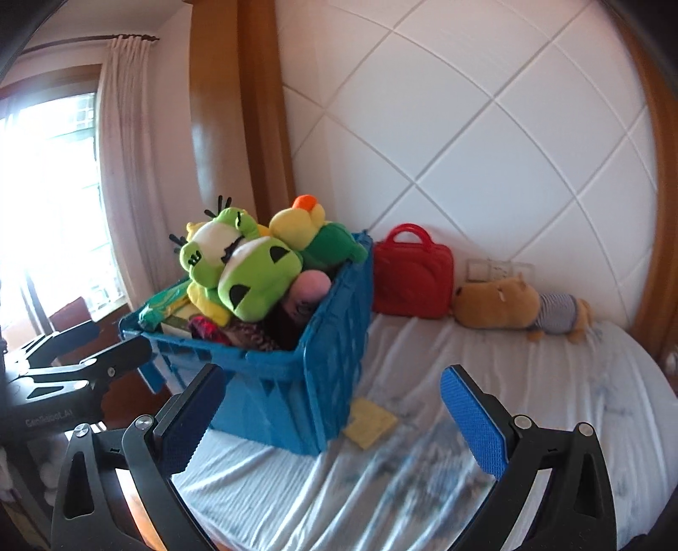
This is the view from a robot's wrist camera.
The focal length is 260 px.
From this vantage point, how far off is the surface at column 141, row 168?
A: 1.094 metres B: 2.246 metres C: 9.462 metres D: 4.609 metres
A

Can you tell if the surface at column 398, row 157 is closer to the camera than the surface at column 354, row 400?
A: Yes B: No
B

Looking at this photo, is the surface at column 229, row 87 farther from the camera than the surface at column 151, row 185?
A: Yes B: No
B

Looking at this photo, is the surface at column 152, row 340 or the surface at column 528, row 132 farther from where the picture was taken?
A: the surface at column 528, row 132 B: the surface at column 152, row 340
A

